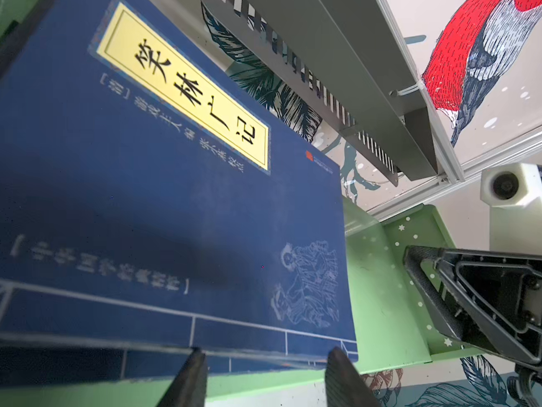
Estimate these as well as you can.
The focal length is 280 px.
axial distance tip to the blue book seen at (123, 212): 0.019m
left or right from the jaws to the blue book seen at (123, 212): left
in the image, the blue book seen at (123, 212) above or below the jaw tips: above
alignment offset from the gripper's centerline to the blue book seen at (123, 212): 0.047m left / 0.043m up
